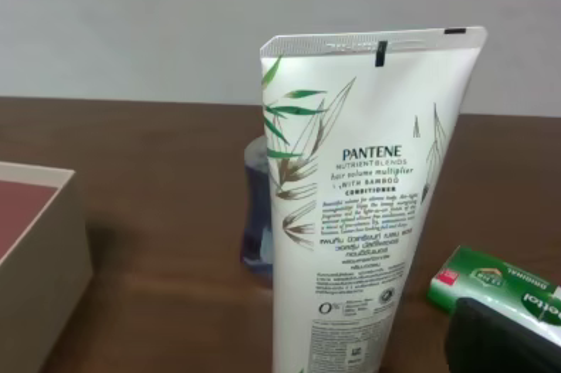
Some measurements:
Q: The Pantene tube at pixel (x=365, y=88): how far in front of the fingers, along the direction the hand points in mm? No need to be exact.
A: 76
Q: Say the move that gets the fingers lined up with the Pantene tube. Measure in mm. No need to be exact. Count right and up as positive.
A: (48, 31)
